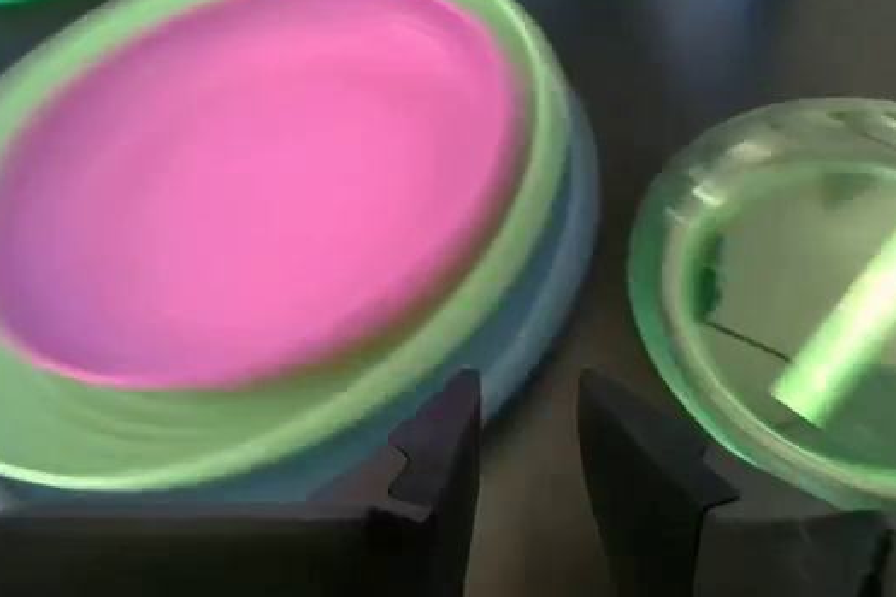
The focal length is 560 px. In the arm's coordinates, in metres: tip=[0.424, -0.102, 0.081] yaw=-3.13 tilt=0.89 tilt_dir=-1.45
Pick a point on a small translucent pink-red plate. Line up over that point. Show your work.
Small translucent pink-red plate: at (248, 187)
Spot straight below the gripper: (540, 479)
Offset right in the picture ≈ -0.100 m
Offset up in the picture ≈ 0.099 m
Picture right, in the arm's axes = (cos(yaw), sin(yaw)) = (cos(-3.13), sin(-3.13)) = (-1.000, -0.012)
Picture up, in the arm's axes = (-sin(yaw), cos(yaw)) = (0.012, -1.000)
Move = offset right × picture right + offset up × picture up = -0.100 × (-1.000, -0.012) + 0.099 × (0.012, -1.000) = (0.101, -0.098) m
Goal = tip + move = (0.424, -0.102) + (0.101, -0.098) = (0.525, -0.200) m
Length of the move = √(0.101² + (-0.098)²) = 0.141 m
Lined up to begin with (within 0.02 m)? 0.141 ≥ 0.02, so no
